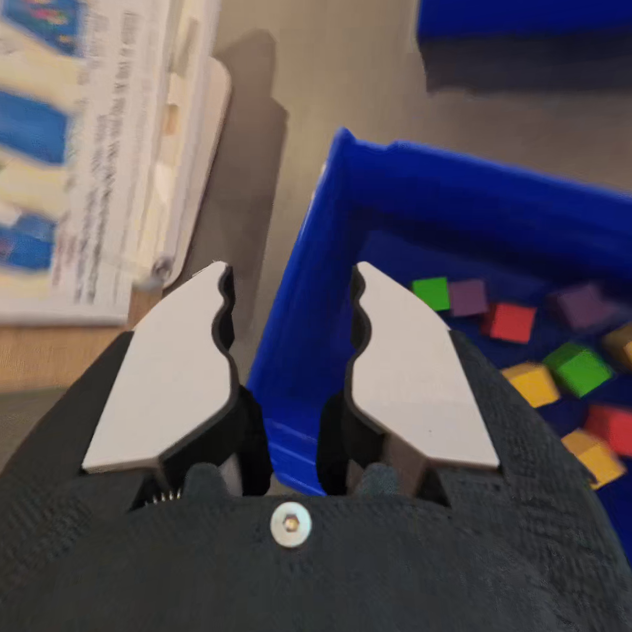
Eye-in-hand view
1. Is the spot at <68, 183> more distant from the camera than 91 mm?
yes
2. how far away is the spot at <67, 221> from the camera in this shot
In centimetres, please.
The depth is 17.0 cm.
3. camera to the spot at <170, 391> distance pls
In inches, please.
That's 2.9 in.
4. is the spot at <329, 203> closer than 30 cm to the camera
yes
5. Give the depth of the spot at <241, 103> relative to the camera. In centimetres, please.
Roughly 29.7 cm.
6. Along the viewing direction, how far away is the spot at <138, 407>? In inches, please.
Close to 2.8 in.
